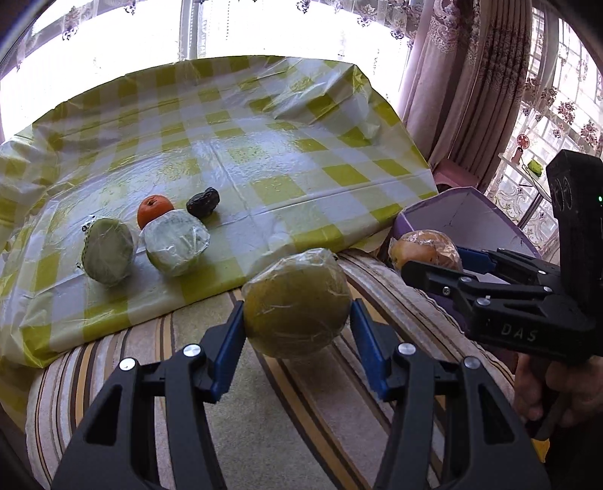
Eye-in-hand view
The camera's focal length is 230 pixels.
Give the 3D distance separating point (228, 258) and point (228, 326). Answer in millimeters.
Answer:
approx 125 mm
Can you estimate how far point (291, 358) is from point (311, 274) (millimeters)?
Answer:
Around 45 mm.
I'd like to know which is nearer the camera: point (254, 145) or point (291, 358).
Answer:
Looks like point (291, 358).
Answer this for the image: point (228, 258) closer to the camera than point (329, 371)? Answer yes or no.
Answer:
No
Ranking point (311, 274) and point (355, 117) by distance from the camera, which comes out farther?
Answer:
Point (355, 117), by depth.
What's the z-distance of point (228, 326) from the camera (millimeters)?
Answer:
Approximately 93 mm.
What distance separates point (329, 371) from point (254, 145) (millimeters)?
Answer:
Close to 372 mm.
